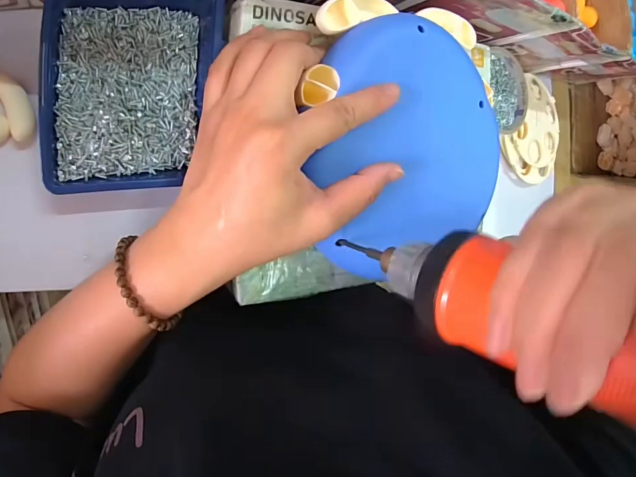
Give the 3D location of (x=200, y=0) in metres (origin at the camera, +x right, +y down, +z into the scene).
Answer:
(-0.073, -0.145, 0.213)

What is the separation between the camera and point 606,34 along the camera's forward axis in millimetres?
310

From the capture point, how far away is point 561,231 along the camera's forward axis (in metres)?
0.09

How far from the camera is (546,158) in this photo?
1.457 ft

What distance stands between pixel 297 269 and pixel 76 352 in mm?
143

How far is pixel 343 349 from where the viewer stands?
21.0cm

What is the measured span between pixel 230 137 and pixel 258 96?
0.02 m

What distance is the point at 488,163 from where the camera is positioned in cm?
25.2

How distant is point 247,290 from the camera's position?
0.24m

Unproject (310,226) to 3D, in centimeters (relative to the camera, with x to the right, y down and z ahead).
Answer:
(-0.4, -0.6, 19.0)

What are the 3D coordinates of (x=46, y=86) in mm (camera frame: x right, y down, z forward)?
(-154, -82, 181)

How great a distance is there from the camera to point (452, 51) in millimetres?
221

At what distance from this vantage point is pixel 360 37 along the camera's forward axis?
0.661 ft

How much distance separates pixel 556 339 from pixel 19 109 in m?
0.29

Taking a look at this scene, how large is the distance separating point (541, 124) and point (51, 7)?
0.51 metres

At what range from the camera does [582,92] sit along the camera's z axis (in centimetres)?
50.2
